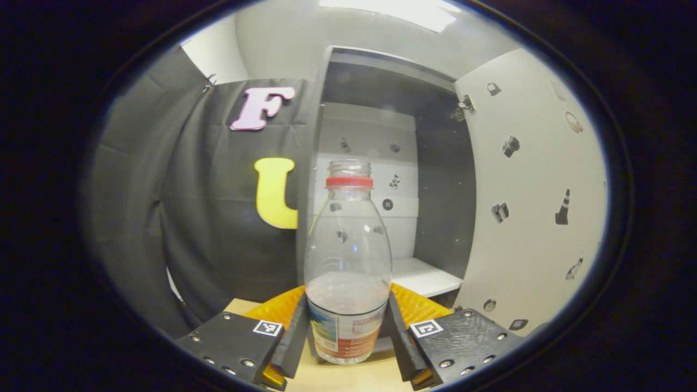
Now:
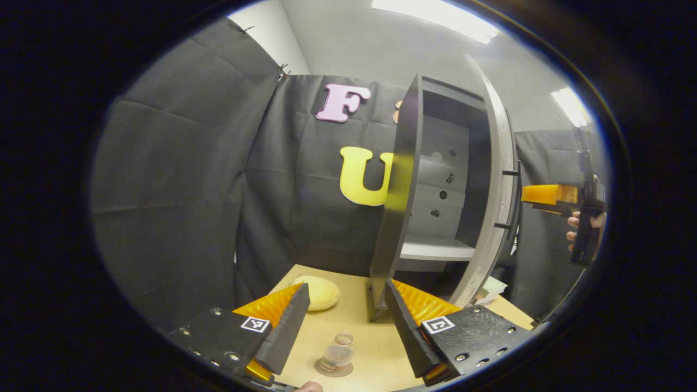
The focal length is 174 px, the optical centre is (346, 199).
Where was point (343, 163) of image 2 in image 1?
[258, 179]
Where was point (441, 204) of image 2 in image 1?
[386, 217]
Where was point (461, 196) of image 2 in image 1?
[413, 202]
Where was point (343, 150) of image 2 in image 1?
[258, 164]
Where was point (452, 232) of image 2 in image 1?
[409, 251]
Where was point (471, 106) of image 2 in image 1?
[409, 76]
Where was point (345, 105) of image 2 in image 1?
[264, 110]
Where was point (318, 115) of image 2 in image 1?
[232, 126]
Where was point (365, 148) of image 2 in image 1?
[284, 158]
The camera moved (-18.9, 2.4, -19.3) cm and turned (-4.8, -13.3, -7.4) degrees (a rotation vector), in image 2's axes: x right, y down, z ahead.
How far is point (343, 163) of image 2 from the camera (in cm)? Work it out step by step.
Match in image 1: (258, 179)
Lens distortion: too large to triangulate
Depth by eye ≈ 95.5 cm
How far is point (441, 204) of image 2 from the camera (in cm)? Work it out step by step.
Match in image 1: (386, 217)
Lens distortion: too large to triangulate
Depth by eye ≈ 76.0 cm
